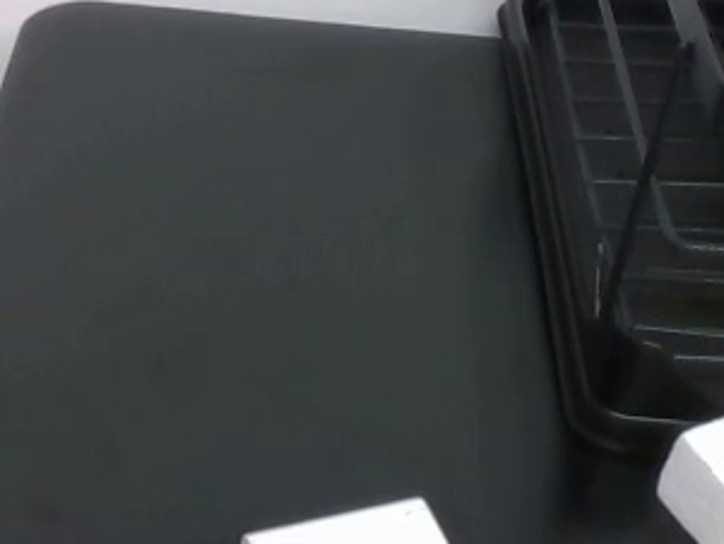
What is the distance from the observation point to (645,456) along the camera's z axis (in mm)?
470

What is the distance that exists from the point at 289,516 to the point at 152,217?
158 millimetres

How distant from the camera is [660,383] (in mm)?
463

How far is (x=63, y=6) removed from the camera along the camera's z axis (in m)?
0.67

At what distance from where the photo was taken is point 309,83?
639 millimetres

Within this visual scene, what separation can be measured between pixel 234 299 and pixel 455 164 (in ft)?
0.43

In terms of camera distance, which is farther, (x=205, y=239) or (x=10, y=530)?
(x=205, y=239)

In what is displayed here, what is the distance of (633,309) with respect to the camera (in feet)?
1.69

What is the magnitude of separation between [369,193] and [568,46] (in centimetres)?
14.7

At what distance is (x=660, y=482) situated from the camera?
1.496 feet

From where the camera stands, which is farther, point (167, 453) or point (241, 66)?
point (241, 66)

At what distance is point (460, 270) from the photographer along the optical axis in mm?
541

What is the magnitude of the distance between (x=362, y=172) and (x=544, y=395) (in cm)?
14.1

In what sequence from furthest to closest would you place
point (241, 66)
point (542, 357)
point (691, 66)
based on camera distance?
point (241, 66) > point (542, 357) > point (691, 66)

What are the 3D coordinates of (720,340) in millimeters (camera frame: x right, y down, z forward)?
(115, 22, 469)

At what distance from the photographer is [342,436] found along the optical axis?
46.3cm

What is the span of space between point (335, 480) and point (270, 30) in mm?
288

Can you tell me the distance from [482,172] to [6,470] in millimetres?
246

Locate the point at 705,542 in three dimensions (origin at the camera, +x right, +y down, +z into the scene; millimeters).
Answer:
(104, 82, 439)

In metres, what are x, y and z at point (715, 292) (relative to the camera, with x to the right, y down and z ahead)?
(0.128, 0.008, 0.527)

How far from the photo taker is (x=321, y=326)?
0.51m

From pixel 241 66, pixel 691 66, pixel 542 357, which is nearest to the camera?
pixel 691 66
